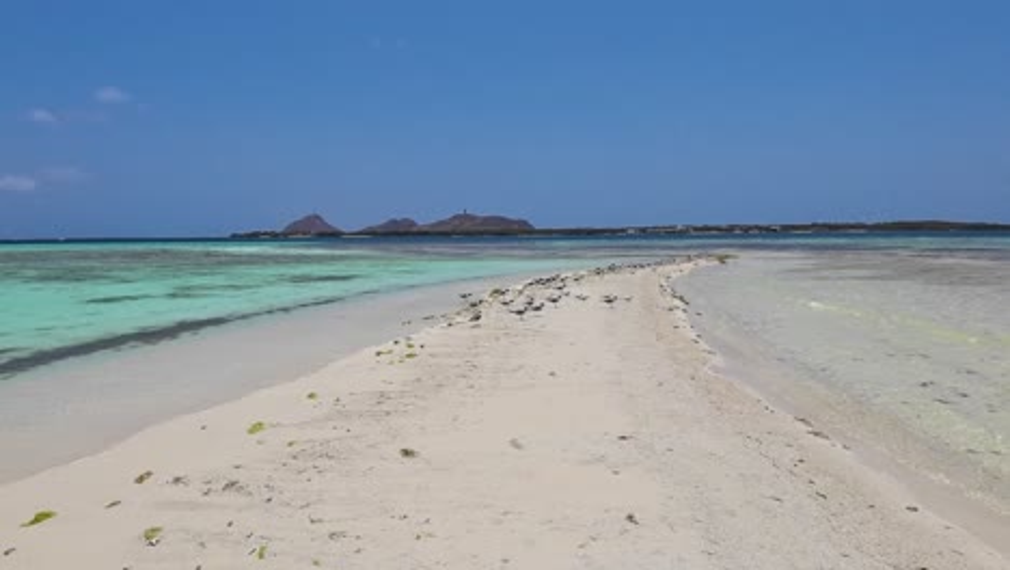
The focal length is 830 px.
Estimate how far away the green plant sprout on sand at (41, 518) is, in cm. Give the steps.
Edge pixels: (21, 526), (55, 512)
Actual size ≈ 19.5 cm
Size in the image = √((55 - 21)² + (526 - 512)²) = 37 px
Depth = focal length × actual size / size in the image = 830 × 19.5 / 37 = 437.4 cm
